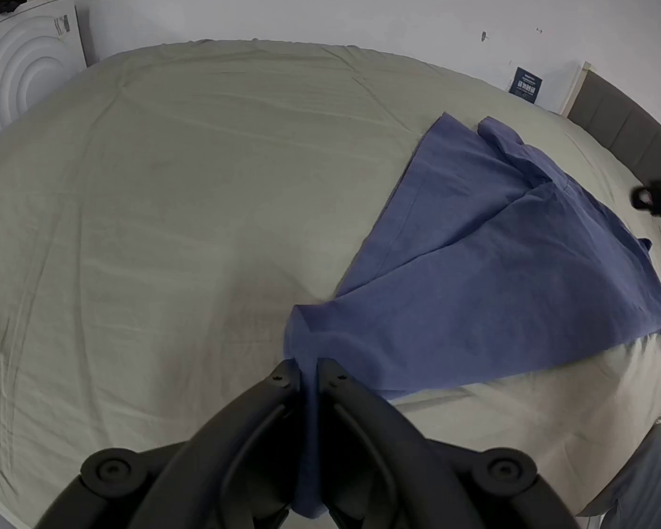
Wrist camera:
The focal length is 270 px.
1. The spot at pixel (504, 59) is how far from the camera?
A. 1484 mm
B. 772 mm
B
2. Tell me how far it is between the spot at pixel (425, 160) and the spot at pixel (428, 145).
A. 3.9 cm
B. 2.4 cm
A
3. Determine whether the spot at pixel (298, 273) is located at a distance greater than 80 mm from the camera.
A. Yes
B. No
A
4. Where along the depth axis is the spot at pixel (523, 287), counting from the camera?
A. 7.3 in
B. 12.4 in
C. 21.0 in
A
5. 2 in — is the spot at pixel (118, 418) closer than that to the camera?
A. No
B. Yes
A
